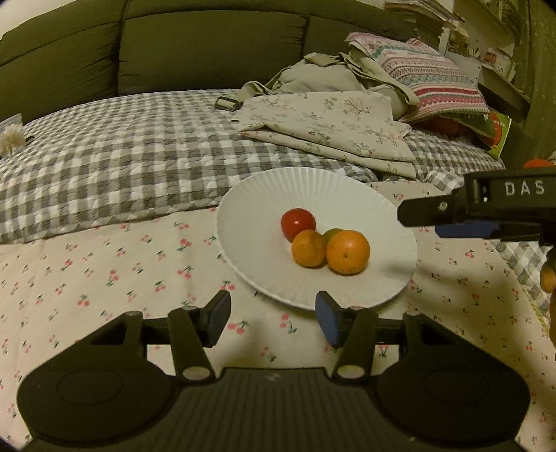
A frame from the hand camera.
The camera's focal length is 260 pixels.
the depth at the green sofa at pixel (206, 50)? 0.603m.
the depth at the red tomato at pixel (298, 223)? 0.270m.
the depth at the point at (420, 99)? 0.477m.
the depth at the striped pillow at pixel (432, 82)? 0.470m.
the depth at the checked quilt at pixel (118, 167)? 0.281m.
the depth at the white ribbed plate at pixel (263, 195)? 0.305m.
